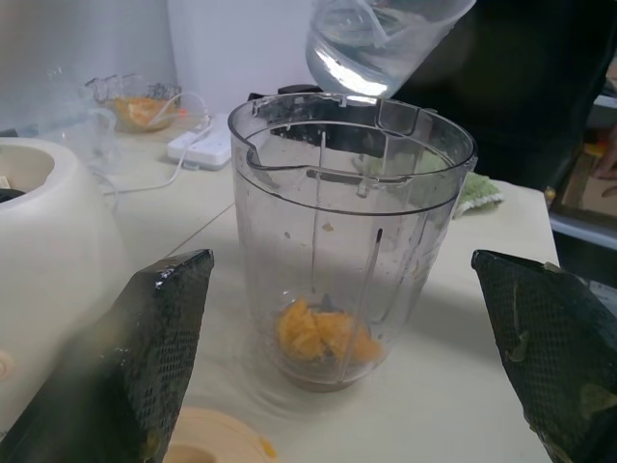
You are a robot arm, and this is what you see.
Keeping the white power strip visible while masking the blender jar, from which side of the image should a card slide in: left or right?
Right.
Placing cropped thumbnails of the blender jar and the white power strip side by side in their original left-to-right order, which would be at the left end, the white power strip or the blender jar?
The white power strip.
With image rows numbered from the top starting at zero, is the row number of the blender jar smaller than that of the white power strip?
No.
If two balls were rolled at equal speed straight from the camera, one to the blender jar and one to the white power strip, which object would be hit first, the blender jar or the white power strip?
The blender jar.
